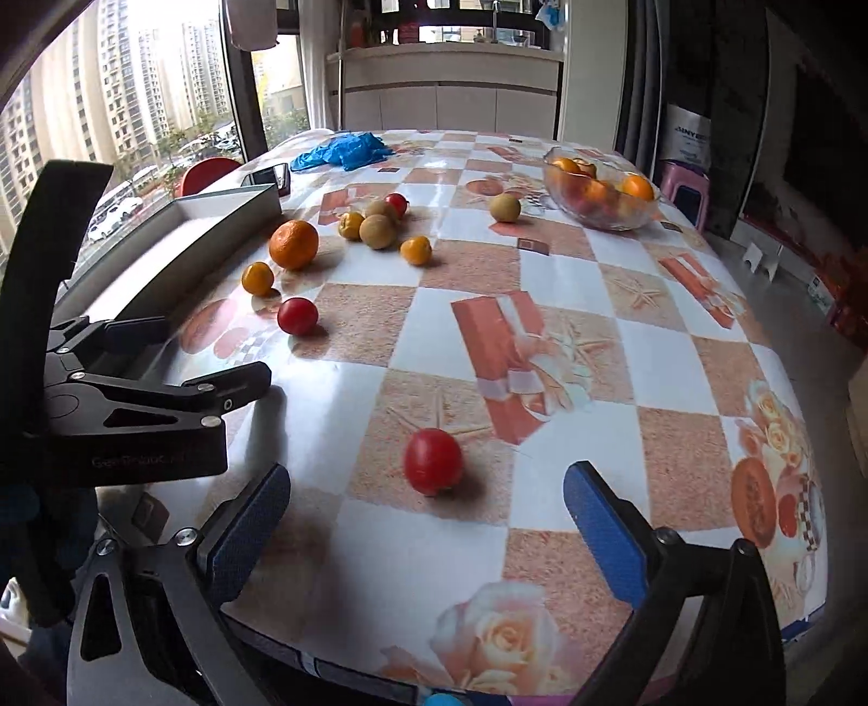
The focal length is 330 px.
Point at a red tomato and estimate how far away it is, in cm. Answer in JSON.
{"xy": [432, 456], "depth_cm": 11.0}
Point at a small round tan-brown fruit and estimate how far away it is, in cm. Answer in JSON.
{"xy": [378, 229], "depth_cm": 22.3}
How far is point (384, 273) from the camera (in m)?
0.216
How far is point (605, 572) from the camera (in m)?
0.071
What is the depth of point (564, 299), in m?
0.196
